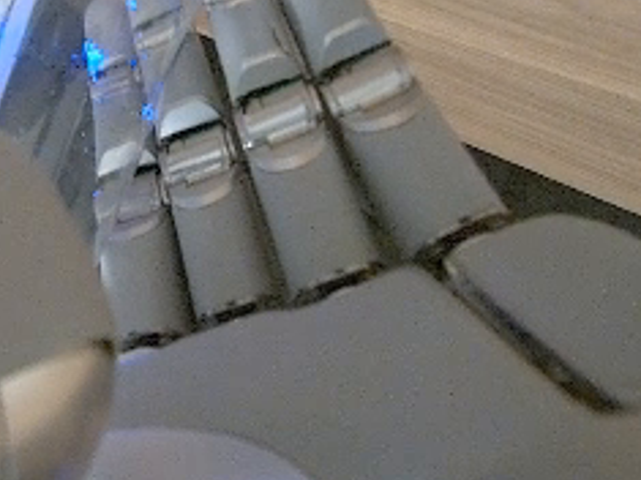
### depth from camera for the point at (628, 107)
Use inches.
14.3 inches.

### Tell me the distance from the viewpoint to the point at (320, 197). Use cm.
10.6 centimeters.

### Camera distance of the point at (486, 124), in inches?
18.5 inches.

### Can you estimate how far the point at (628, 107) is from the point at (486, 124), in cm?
11.6 centimeters.

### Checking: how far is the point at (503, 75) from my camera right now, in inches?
15.5 inches.

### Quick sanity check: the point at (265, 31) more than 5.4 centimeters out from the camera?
Yep.

